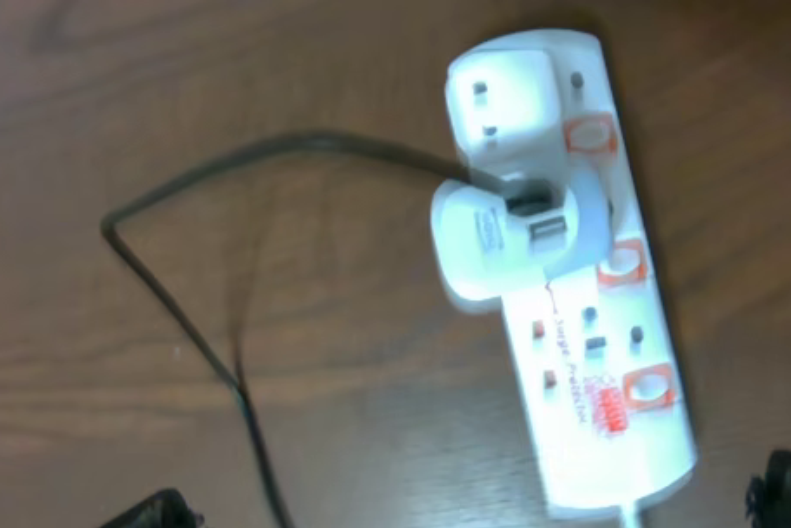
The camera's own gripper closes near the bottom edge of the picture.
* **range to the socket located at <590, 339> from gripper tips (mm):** 153
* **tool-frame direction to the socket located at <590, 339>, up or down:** down
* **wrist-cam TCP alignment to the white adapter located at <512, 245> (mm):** right 21, then up 5
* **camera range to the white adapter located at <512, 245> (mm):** 211
